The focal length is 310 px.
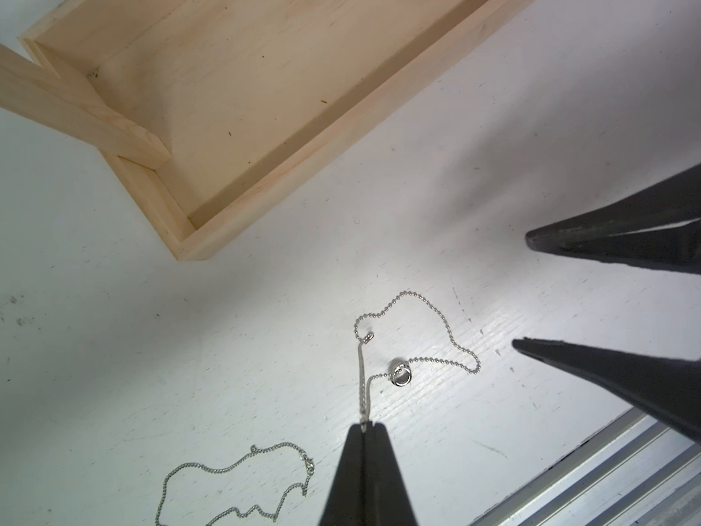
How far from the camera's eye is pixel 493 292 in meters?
0.22

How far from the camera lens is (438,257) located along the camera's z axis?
0.22 meters

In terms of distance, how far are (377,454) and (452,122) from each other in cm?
21.1

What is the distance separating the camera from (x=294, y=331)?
225 mm

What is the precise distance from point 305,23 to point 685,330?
1.148ft

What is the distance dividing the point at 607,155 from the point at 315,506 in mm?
321

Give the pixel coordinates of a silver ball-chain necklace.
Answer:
(415,296)

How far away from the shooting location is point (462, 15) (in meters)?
0.22

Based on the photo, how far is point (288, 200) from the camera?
0.734ft

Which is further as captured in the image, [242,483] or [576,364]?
[242,483]

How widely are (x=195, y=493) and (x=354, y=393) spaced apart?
130 millimetres

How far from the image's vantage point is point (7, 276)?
22.9 centimetres

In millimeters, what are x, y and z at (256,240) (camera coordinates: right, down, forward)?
(-66, -15, 225)

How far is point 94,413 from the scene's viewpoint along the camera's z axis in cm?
22.9

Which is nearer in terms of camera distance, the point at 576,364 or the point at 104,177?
the point at 576,364

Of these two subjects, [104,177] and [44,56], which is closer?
[44,56]

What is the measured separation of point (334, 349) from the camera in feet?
0.73

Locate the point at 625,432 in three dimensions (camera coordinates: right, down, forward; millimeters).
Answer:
(207, 119, 220)
